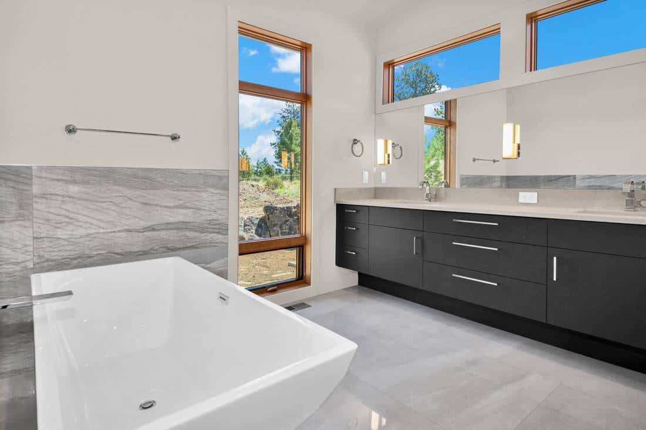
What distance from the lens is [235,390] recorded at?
98 cm

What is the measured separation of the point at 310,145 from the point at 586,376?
2595 millimetres

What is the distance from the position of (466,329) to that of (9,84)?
3227 mm

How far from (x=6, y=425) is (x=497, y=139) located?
11.2 ft

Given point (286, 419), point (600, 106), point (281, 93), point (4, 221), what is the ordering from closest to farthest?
point (286, 419), point (4, 221), point (600, 106), point (281, 93)

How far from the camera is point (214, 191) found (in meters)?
2.98

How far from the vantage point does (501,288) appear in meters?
2.65

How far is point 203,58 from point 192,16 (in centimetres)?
29

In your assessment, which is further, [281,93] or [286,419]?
[281,93]

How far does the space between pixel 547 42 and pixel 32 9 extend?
131 inches

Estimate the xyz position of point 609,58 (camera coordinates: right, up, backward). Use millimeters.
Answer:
(1822, 996, -2539)

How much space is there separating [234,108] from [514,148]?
2.14m

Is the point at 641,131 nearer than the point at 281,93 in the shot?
Yes

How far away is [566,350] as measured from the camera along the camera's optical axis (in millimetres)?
2500

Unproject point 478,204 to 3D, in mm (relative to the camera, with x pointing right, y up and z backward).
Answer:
(1273, 84, -3270)

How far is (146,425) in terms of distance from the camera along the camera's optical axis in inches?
33.2

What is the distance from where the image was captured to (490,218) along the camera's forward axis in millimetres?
2680

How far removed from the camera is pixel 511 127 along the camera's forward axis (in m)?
3.02

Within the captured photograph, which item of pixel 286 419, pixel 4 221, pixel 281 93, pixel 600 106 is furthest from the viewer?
pixel 281 93

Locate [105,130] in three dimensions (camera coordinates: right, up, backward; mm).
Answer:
(-1341, 519, -2459)

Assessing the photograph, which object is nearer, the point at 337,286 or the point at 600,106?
the point at 600,106

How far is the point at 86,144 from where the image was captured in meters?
2.45

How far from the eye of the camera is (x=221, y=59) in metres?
2.99
